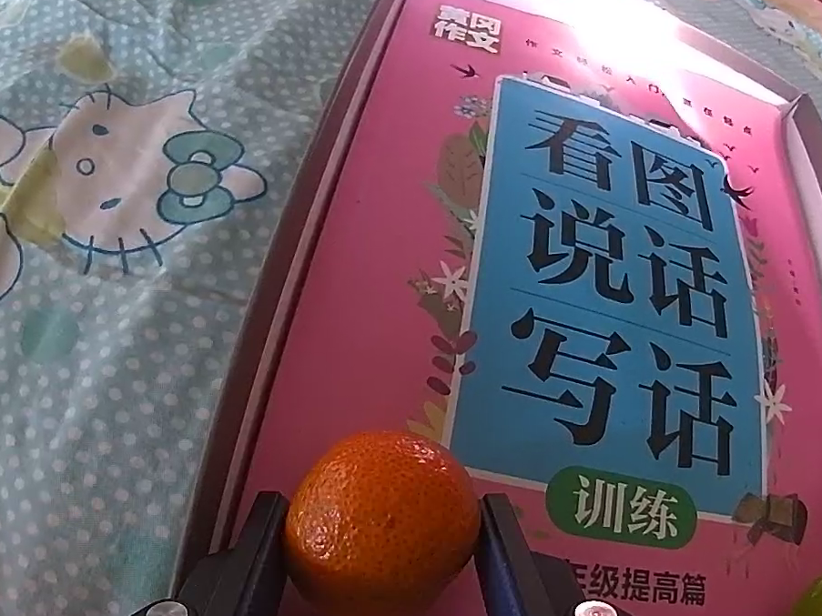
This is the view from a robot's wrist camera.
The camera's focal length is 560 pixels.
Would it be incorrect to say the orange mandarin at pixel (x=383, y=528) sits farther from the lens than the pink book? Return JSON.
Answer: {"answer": "yes"}
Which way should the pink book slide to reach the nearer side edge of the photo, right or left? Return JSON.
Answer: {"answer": "right"}
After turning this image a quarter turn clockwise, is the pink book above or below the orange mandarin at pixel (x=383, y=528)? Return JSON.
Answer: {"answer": "below"}
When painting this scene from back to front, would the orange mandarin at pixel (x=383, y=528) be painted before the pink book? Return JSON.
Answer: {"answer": "no"}
